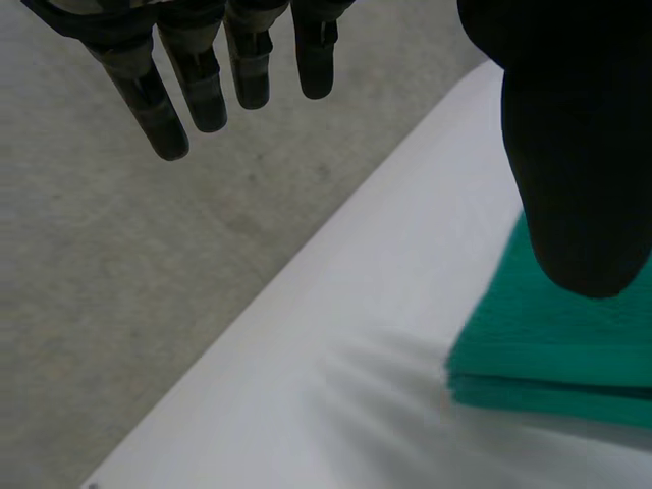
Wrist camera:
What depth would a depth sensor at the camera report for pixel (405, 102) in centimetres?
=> ~83.3 centimeters
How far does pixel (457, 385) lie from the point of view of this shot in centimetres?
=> ~24.0 centimeters
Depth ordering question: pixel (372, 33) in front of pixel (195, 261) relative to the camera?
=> no
